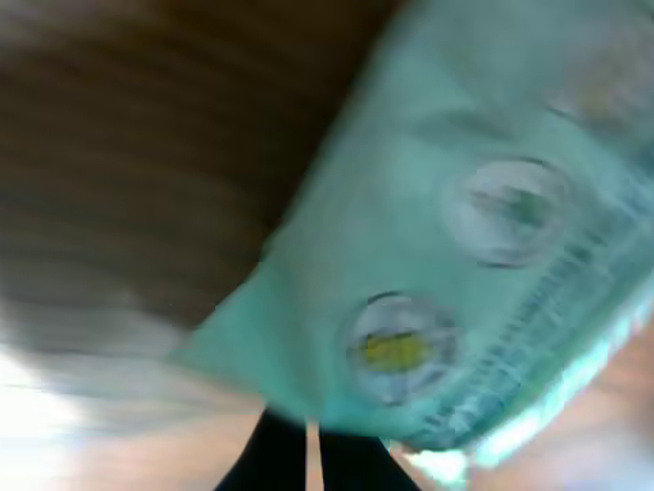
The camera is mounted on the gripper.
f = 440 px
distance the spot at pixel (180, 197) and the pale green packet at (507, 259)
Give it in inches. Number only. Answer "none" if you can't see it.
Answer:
2.1
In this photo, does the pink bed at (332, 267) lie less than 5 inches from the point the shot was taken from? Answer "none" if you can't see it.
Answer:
none
